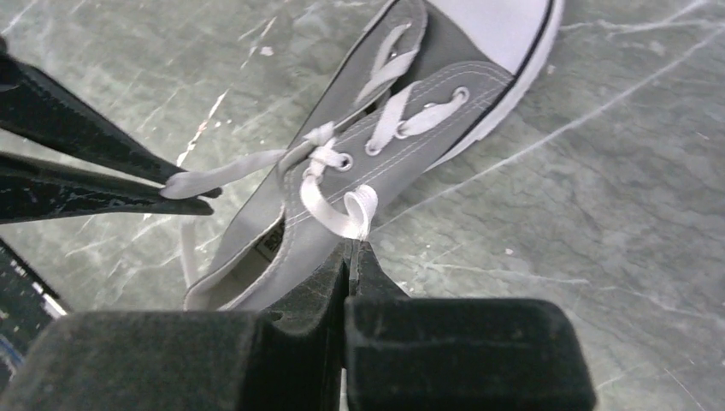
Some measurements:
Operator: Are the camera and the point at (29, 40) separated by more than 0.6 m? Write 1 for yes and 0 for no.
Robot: 0
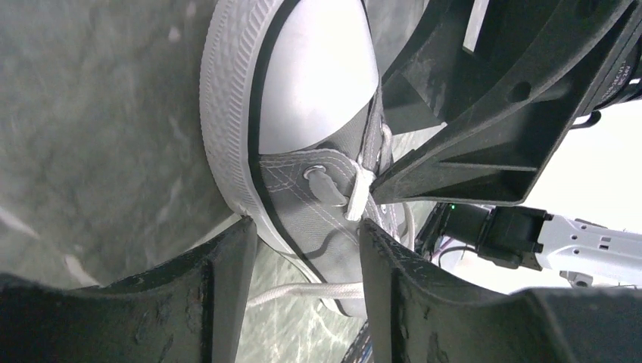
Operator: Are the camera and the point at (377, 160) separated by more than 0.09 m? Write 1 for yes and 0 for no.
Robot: 1
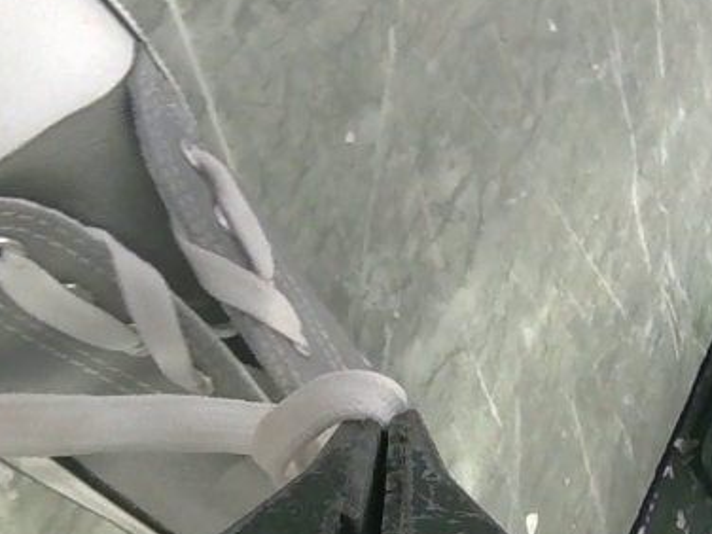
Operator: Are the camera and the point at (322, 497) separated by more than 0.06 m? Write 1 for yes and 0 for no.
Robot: 1
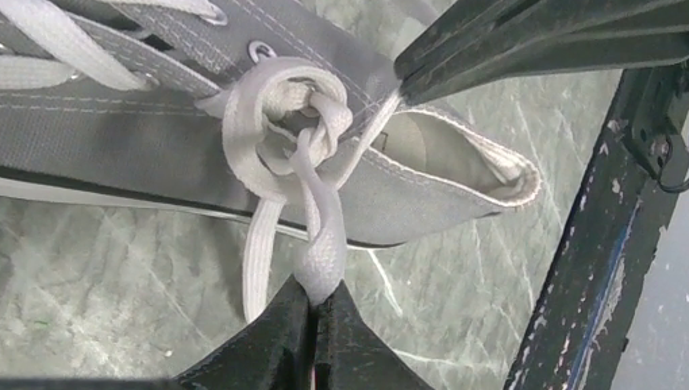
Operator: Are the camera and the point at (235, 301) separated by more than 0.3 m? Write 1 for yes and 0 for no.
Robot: 0
